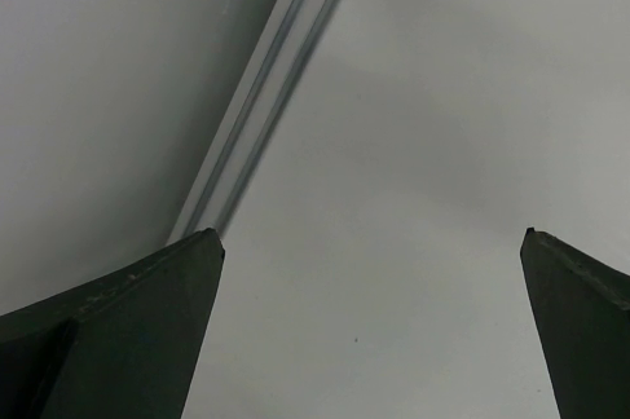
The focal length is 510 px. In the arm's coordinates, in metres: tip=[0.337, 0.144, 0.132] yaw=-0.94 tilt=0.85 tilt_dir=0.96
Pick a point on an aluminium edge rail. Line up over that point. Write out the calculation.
Aluminium edge rail: at (277, 61)
Where the gripper would land: (462, 194)
Gap right in the picture ≈ -0.116 m
Gap up in the picture ≈ 0.077 m
Picture right, in the arm's axes = (cos(yaw), sin(yaw)) = (cos(-0.94), sin(-0.94)) = (0.590, -0.808)
Picture up, in the arm's axes = (-sin(yaw), cos(yaw)) = (0.808, 0.590)
Move = gap right * picture right + gap up * picture up = -0.116 * (0.590, -0.808) + 0.077 * (0.808, 0.590) = (-0.006, 0.139) m
New position = tip + move = (0.337, 0.144) + (-0.006, 0.139) = (0.331, 0.283) m
Distance to move = sqrt((-0.006)^2 + 0.139^2) = 0.139 m
Lined up before the move (within 0.02 m)? 0.139 >= 0.02, so no
